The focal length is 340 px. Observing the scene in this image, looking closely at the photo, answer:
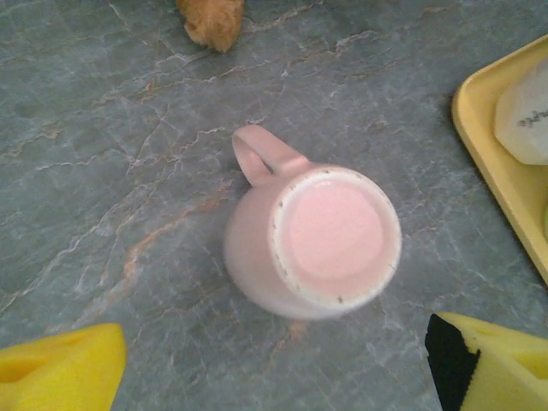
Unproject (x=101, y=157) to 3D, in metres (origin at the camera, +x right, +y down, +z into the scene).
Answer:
(-0.109, -0.032, 0.216)

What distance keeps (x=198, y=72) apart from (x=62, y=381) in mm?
212

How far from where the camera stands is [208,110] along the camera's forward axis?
0.763 feet

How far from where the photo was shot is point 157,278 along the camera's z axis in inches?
8.28

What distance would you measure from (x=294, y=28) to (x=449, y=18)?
0.444 ft

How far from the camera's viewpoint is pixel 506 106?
0.802 feet

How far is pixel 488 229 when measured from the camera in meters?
0.254

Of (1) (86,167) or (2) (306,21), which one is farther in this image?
(2) (306,21)

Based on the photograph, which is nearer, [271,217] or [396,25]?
[271,217]

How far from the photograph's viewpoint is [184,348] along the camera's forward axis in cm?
20.7

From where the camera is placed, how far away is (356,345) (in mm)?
224

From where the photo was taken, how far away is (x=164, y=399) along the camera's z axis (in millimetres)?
201

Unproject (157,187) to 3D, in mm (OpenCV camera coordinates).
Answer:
(-73, -12, 219)

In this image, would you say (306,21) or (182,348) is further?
(306,21)

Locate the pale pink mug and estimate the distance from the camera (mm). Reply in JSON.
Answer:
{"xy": [312, 245], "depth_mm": 125}

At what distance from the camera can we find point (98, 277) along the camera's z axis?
0.205m

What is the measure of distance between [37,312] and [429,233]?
262 millimetres

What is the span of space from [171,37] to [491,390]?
25.7 centimetres
